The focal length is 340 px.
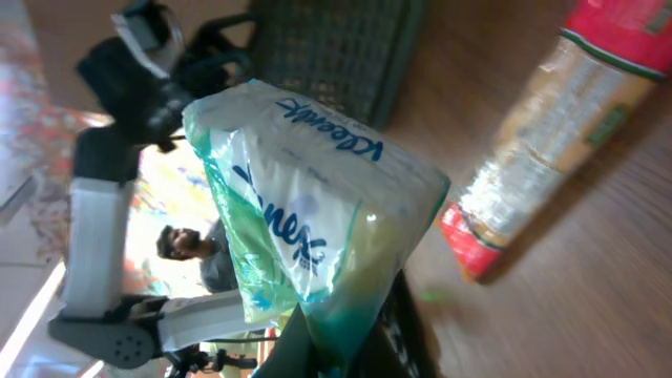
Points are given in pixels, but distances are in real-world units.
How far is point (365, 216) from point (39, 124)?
3.28 metres

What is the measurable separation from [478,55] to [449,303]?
314mm

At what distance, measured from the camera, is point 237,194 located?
0.09m

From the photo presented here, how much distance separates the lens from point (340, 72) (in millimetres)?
618

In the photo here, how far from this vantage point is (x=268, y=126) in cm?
9.0

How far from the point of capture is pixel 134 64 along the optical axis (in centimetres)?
40.0

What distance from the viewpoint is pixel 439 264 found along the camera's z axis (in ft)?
1.51

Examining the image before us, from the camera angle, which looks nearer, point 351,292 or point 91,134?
point 351,292

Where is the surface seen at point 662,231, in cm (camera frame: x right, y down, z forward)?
(21.1, 2.8, 21.7)

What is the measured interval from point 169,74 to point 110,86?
87 millimetres

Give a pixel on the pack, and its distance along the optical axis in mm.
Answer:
(314, 219), 72 mm

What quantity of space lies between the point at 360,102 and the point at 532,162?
41.8 cm

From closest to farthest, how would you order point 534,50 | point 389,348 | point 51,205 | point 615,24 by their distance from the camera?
point 389,348 < point 615,24 < point 534,50 < point 51,205

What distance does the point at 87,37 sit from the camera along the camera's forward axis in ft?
2.34

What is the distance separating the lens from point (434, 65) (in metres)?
0.53

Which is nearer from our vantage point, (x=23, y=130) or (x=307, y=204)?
(x=307, y=204)

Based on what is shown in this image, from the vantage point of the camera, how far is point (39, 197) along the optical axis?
2884mm

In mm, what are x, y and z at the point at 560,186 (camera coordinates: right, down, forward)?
(195, -1, 290)

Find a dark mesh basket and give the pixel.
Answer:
(327, 53)
